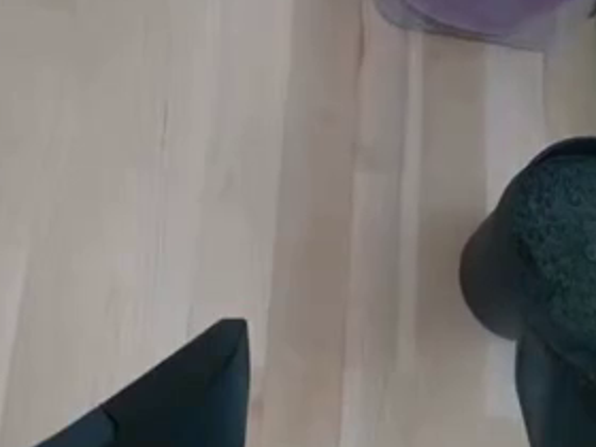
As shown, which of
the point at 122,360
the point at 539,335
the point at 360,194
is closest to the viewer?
the point at 539,335

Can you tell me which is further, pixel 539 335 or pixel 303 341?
pixel 303 341

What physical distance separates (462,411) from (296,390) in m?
0.10

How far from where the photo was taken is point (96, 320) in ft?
1.27

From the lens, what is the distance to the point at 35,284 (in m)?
0.39

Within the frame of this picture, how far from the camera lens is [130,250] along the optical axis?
15.84 inches

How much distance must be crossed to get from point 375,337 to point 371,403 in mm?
40

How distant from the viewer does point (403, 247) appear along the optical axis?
441 mm

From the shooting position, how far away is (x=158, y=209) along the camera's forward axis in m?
0.41

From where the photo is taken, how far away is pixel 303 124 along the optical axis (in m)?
0.45

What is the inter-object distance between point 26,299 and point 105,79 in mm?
140

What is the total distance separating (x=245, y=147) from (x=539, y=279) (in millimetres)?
191

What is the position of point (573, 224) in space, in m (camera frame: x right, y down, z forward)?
(0.151, 0.001, 0.377)

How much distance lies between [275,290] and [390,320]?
7.4 cm

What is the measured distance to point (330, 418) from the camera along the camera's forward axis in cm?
40.2

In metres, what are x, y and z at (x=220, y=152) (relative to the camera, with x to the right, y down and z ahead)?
(-0.048, -0.044, 0.430)

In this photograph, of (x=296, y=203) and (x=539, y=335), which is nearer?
(x=539, y=335)

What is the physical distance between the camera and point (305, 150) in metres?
0.44

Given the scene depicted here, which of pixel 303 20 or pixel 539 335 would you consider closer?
pixel 539 335

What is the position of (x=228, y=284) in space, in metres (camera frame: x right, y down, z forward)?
(-0.040, 0.036, 0.410)

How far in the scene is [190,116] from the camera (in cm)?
43.3

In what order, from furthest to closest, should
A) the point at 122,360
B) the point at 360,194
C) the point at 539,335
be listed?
the point at 360,194 → the point at 122,360 → the point at 539,335

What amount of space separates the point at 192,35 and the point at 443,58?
0.17 meters
